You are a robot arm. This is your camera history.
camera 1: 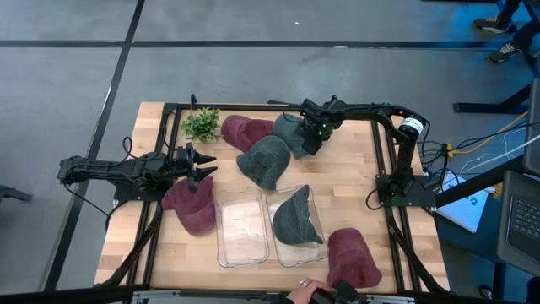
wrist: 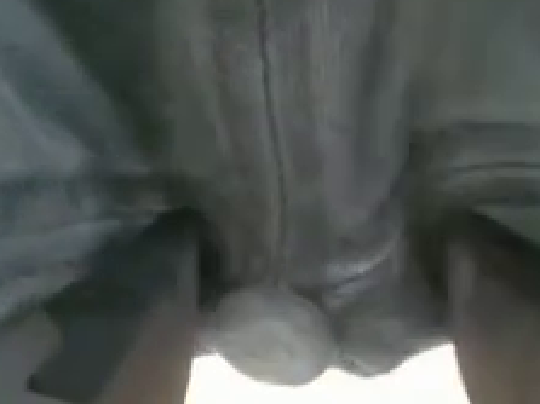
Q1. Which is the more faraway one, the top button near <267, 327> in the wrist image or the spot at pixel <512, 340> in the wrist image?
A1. The top button near <267, 327> in the wrist image is the more distant one.

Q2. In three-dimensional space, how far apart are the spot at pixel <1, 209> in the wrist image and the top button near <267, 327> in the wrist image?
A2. The distance is about 0.041 m.

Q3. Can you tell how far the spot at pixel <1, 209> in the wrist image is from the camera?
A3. 0.109 m from the camera.

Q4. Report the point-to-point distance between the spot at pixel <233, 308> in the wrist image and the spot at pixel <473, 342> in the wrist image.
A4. That's roughly 0.033 m.

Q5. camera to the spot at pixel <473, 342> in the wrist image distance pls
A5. Roughly 0.101 m.

